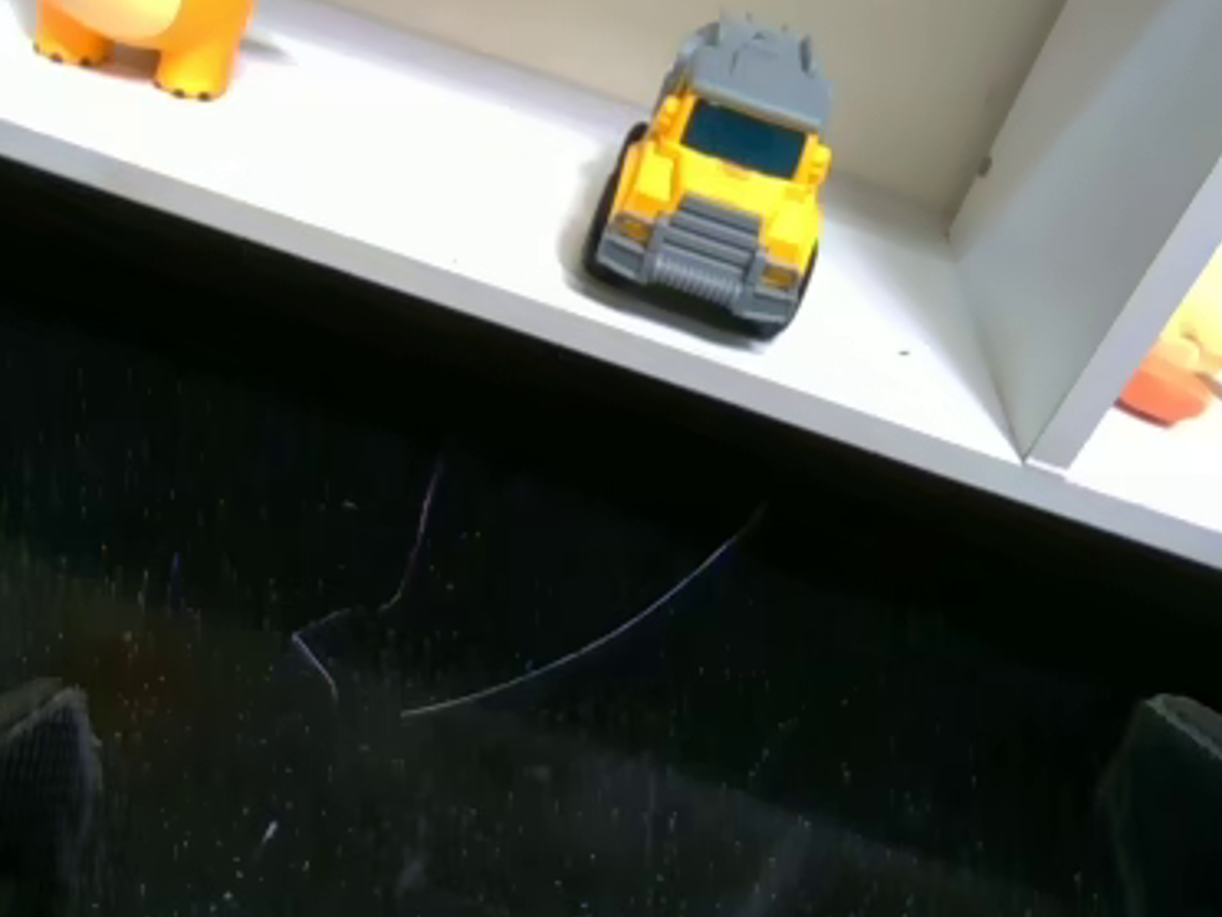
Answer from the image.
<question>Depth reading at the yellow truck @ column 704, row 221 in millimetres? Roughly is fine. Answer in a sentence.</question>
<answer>The yellow truck @ column 704, row 221 sits 283 millimetres from the camera.</answer>
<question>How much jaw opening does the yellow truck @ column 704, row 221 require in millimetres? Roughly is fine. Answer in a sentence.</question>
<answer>The span of the yellow truck @ column 704, row 221 from edge to edge is 54 millimetres.</answer>
